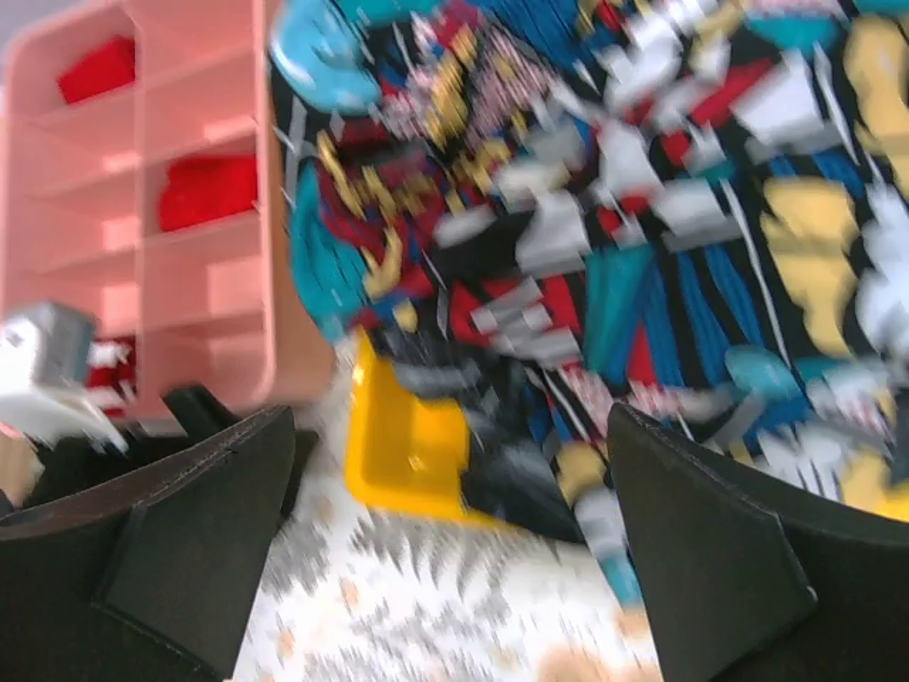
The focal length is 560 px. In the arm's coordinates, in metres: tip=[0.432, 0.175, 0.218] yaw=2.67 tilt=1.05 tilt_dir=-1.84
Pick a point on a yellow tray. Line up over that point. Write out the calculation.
Yellow tray: pixel (408, 441)
Where the gripper would land: (543, 423)
Gap right in the picture ≈ -0.097 m
Gap up in the picture ≈ -0.011 m
Picture right, in the arm's axes = (cos(yaw), sin(yaw)) = (cos(2.67), sin(2.67)) = (-0.891, 0.454)
Picture up, in the arm's axes = (-sin(yaw), cos(yaw)) = (-0.454, -0.891)
Move = gap right · picture right + gap up · picture up = -0.097 · (-0.891, 0.454) + (-0.011) · (-0.454, -0.891) = (0.091, -0.034) m
Target = tip + move = (0.432, 0.175) + (0.091, -0.034) = (0.523, 0.141) m
Distance to move = √(0.091² + (-0.034)²) = 0.097 m
Lined up to begin with (within 0.02 m)? 0.097 ≥ 0.02, so no
